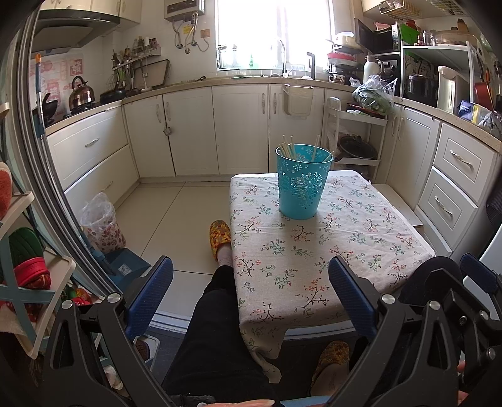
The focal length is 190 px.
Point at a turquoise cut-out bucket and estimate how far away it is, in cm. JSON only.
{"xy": [302, 180], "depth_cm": 40.5}
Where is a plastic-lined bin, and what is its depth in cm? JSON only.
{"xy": [298, 98], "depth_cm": 98.7}
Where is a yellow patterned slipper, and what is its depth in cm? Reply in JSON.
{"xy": [218, 236], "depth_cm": 87.1}
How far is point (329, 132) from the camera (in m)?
1.121
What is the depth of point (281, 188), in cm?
46.0
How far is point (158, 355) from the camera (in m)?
0.516
